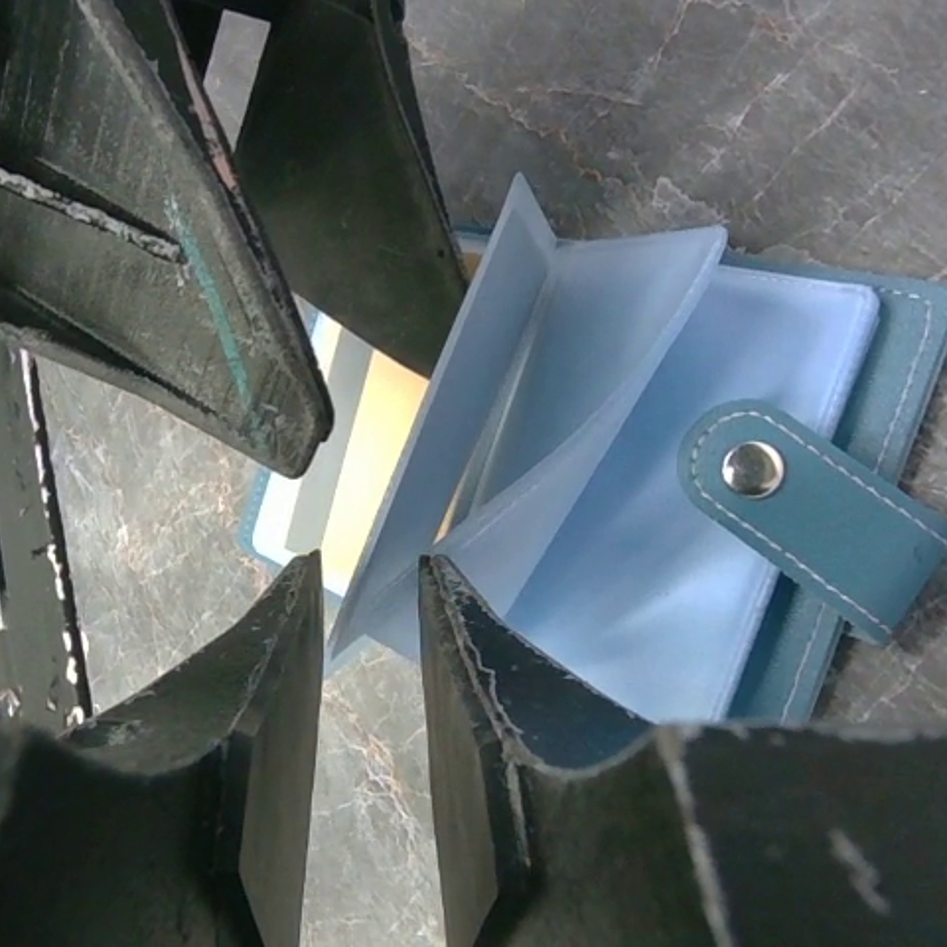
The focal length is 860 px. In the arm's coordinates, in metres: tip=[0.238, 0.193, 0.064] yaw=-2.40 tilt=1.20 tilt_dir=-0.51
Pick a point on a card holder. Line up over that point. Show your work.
Card holder: pixel (642, 346)
Going straight down, the gripper lands at: (533, 589)
Gap right in the picture ~ 0.035 m
Gap up in the picture ~ 0.045 m
Picture right, in the arm's axes = (cos(yaw), sin(yaw)) = (cos(-2.40), sin(-2.40)) = (-0.737, -0.675)
Picture up, in the arm's axes = (-sin(yaw), cos(yaw)) = (0.675, -0.737)
Move = gap right * picture right + gap up * picture up = 0.035 * (-0.737, -0.675) + 0.045 * (0.675, -0.737) = (0.005, -0.057) m
Target = tip + move = (0.238, 0.193) + (0.005, -0.057) = (0.243, 0.136) m
Distance to move = sqrt(0.005**2 + (-0.057)**2) = 0.057 m
Lined up before the move (within 0.02 m)? 0.057 >= 0.02, so no
